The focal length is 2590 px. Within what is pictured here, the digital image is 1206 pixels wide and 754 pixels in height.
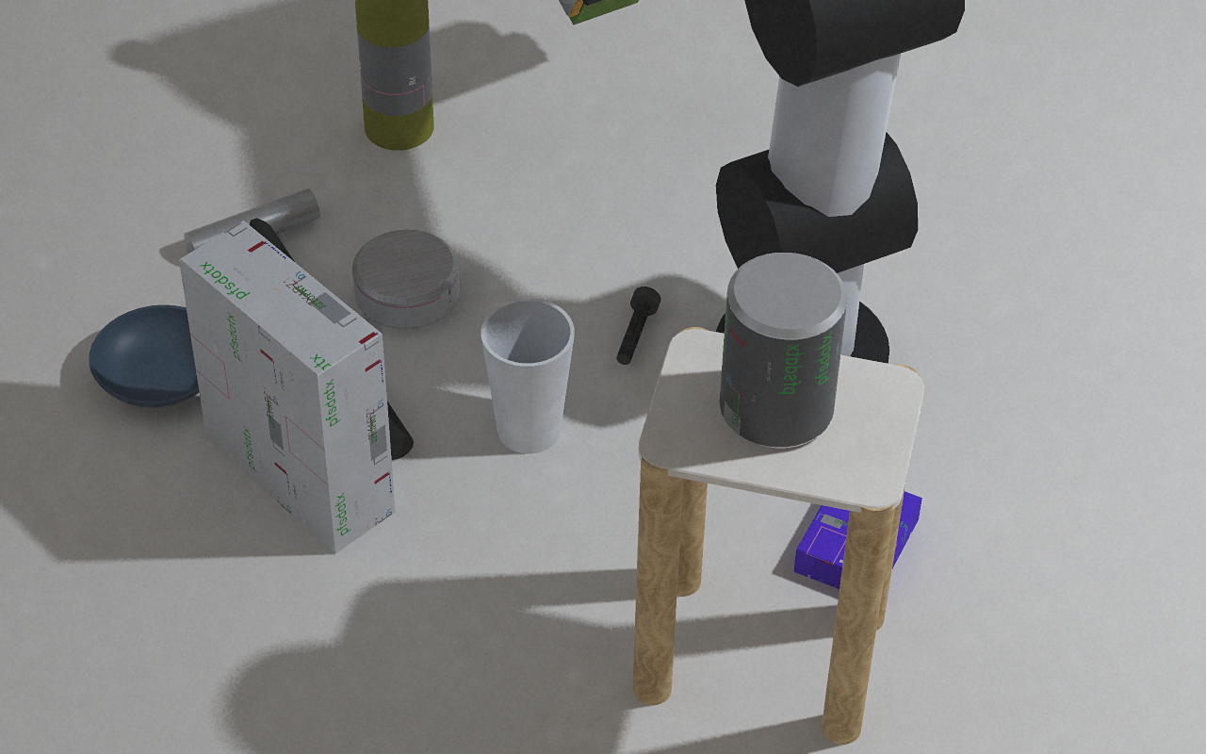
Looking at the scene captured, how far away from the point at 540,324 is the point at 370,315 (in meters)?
0.180

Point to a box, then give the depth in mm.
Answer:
[290,385], 1814 mm

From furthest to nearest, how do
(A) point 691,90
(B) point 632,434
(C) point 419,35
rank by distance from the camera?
(A) point 691,90 > (C) point 419,35 > (B) point 632,434

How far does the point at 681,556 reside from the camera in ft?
6.104

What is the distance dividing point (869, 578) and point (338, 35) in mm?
877

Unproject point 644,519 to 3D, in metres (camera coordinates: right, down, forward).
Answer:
(0.027, 0.093, 1.683)

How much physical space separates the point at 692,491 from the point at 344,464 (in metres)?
0.254

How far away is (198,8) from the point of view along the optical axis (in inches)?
91.94

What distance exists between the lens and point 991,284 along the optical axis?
6.936 ft

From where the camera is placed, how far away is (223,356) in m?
1.878

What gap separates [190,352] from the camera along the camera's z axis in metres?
2.046

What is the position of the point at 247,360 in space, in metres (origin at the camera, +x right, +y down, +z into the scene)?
(-0.254, -0.012, 1.849)

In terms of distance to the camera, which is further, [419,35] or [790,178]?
[419,35]

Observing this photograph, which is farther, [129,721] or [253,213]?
[253,213]

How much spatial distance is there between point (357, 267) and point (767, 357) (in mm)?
572

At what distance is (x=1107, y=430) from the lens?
6.592 feet

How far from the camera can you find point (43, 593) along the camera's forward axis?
1.890 metres

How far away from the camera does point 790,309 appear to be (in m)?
1.581
